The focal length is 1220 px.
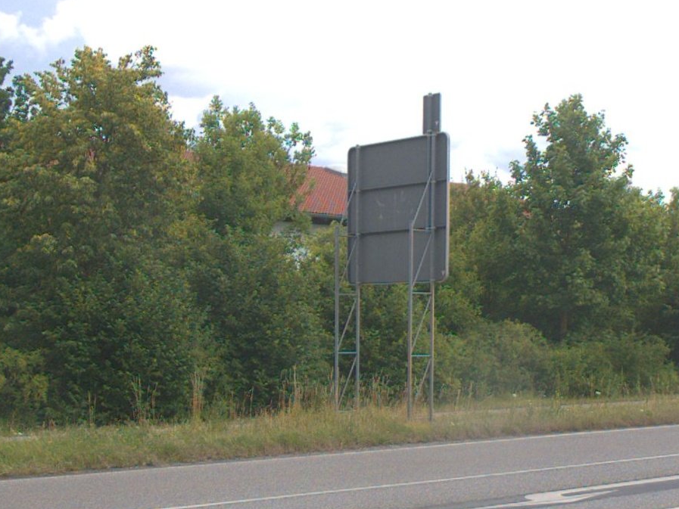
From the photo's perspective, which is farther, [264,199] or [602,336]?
[602,336]

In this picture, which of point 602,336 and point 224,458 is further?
point 602,336

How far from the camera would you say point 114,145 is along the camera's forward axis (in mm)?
25499

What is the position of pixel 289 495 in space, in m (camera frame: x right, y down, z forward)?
(-0.52, 2.36, 12.48)

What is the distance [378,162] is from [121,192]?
7.07m

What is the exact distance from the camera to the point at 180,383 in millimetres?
24222

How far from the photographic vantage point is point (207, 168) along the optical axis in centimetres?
3208

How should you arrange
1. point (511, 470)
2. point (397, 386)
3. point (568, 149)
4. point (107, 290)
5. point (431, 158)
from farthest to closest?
point (568, 149) > point (397, 386) > point (107, 290) > point (431, 158) > point (511, 470)

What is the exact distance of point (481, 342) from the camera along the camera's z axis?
32255mm

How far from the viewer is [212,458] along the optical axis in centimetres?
1621

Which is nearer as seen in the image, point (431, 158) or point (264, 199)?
point (431, 158)

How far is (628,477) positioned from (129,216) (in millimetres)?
15023

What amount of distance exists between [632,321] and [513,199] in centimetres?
538

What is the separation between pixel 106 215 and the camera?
80.0 ft

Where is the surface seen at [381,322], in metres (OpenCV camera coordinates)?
(0.98, 1.52, 28.63)

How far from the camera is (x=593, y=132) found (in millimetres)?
36641

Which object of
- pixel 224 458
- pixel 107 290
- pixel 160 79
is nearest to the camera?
pixel 224 458

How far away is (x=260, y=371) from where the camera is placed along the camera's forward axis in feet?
85.0

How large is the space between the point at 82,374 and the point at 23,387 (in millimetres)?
1103

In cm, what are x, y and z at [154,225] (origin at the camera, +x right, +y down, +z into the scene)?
(-409, -59, 2704)

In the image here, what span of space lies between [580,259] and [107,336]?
15.5 m

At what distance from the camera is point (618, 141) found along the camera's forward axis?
3653 centimetres

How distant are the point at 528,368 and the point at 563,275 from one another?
3237 millimetres
